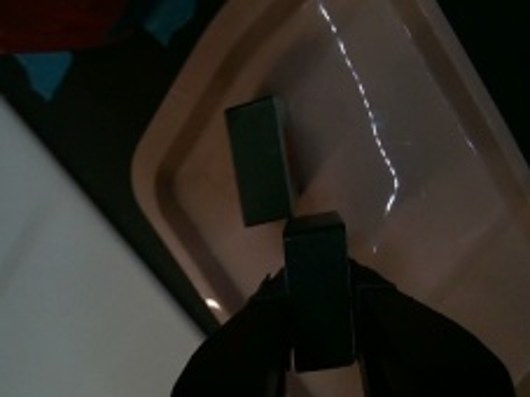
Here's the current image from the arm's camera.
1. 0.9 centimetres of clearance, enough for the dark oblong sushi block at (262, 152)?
No
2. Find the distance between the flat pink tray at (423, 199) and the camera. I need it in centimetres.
Looks like 18.3 centimetres.
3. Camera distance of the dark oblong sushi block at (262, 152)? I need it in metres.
It's roughly 0.145 metres from the lens.
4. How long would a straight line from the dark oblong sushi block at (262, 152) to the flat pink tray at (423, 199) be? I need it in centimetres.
roughly 8.6 centimetres
